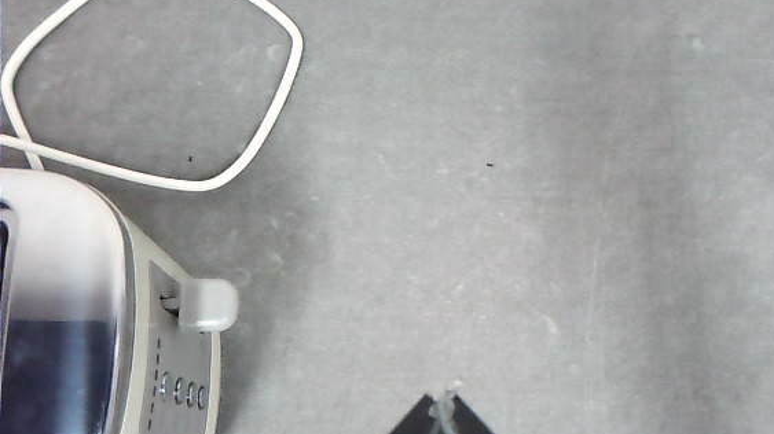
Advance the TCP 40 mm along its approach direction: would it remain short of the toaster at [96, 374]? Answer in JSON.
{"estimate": true}
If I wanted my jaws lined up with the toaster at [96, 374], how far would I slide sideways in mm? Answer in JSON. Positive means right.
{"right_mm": -141}
